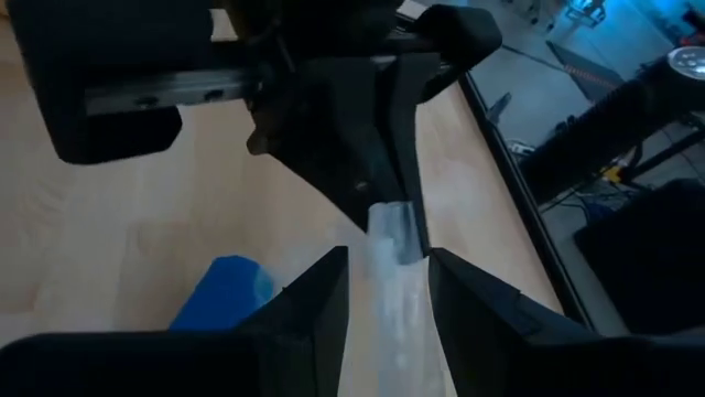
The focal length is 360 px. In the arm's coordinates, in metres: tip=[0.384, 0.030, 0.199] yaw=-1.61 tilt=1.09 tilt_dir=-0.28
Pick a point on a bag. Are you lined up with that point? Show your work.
Bag: at (388, 259)
Spot straight below the gripper: (253, 388)
Offset right in the image ~ 0.010 m
Offset up in the image ~ 0.011 m
Image right, in the arm's axes = (cos(yaw), sin(yaw)) = (cos(-1.61), sin(-1.61)) = (-0.039, -0.999)
Image up, in the arm's axes = (-sin(yaw), cos(yaw)) = (0.999, -0.039)
Move = offset right * image right + offset up * image up = 0.010 * (-0.039, -0.999) + 0.011 * (0.999, -0.039) = (0.011, -0.010) m
Target = tip + move = (0.384, 0.030) + (0.011, -0.010) = (0.395, 0.020) m
Length of the move = sqrt(0.011**2 + (-0.010)**2) = 0.015 m
Lined up (within 0.02 m)? 0.015 < 0.02, so yes
